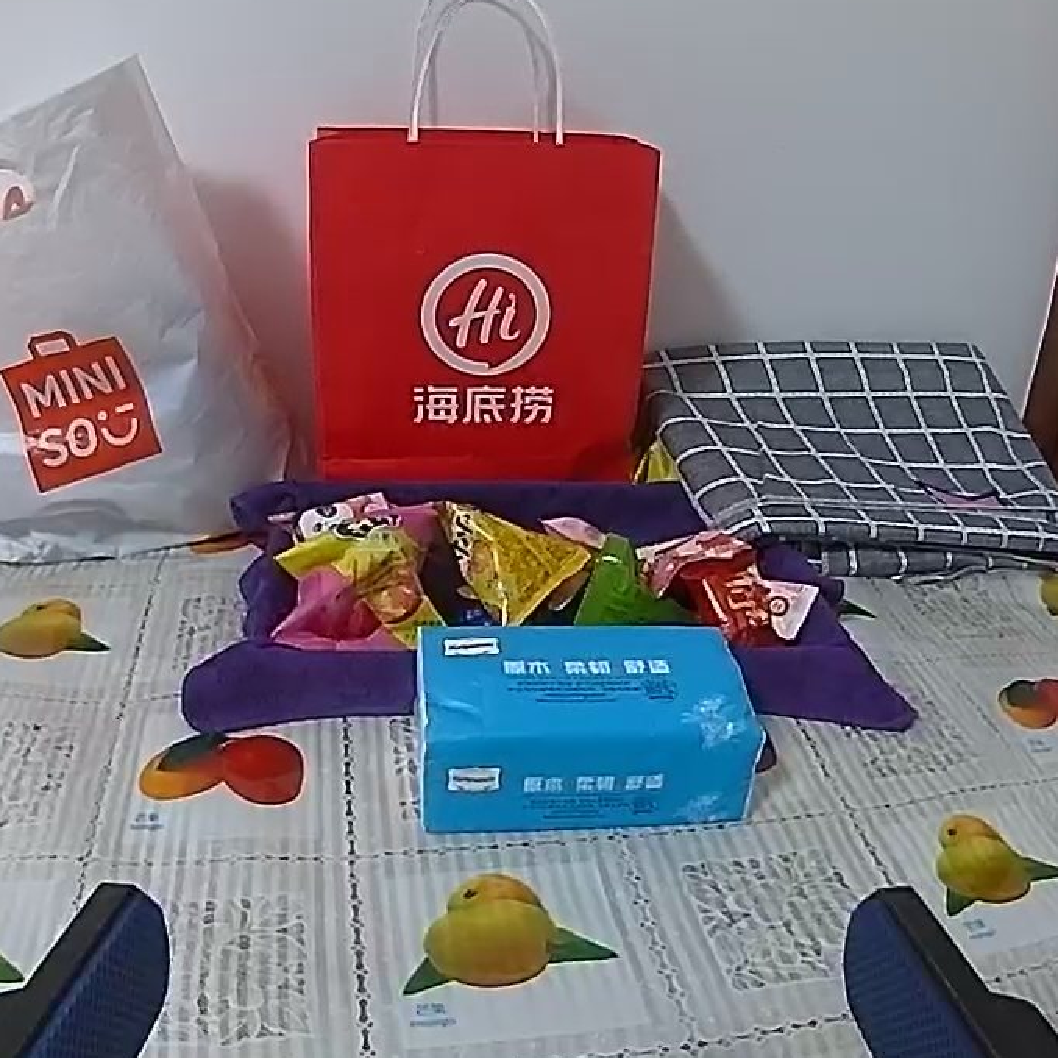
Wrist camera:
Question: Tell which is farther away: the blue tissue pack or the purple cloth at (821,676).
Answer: purple cloth

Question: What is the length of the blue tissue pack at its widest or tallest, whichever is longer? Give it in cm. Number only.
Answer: 15.3

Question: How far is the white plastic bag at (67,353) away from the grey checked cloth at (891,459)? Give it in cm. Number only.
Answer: 60.5

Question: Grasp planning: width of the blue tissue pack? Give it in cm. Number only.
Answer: 9.6

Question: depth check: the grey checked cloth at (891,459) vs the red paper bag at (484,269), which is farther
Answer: grey checked cloth

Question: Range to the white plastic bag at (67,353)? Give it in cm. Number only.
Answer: 53.1

